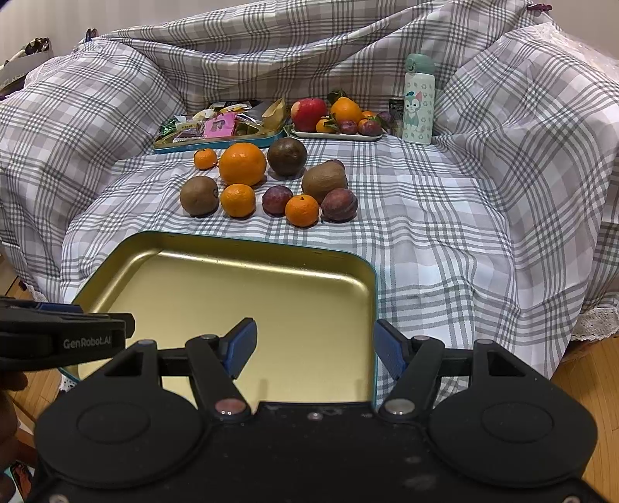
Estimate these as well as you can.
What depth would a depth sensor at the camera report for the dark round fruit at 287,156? 16.1 inches
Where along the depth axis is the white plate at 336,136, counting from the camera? 21.4 inches
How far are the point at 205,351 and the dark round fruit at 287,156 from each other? 14.6 inches
